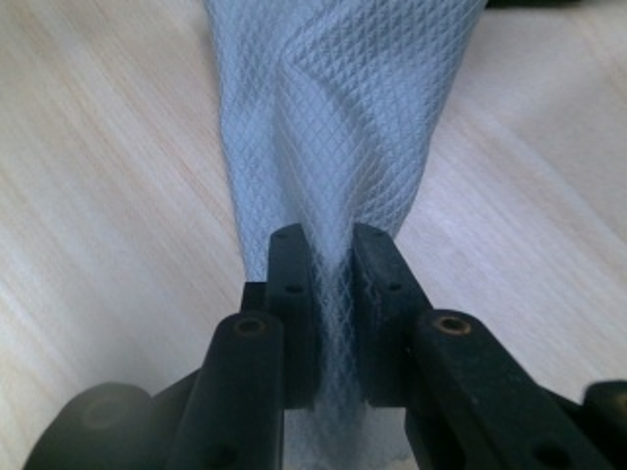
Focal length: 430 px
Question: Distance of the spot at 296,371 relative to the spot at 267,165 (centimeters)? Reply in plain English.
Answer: 5.1 centimeters or so.

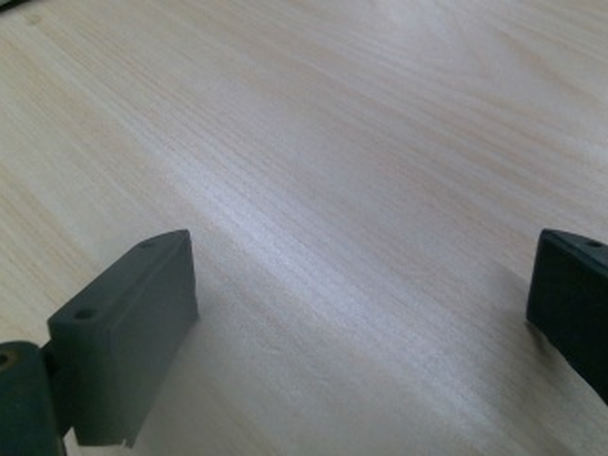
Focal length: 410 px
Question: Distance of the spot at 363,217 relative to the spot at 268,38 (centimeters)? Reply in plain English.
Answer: 8.2 centimeters or so.

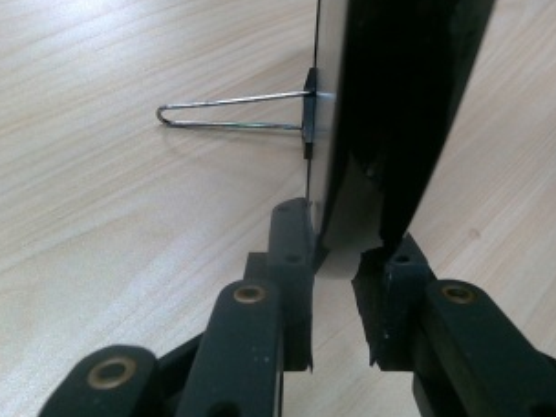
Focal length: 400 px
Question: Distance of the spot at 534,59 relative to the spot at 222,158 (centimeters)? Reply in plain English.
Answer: 23.9 centimeters or so.

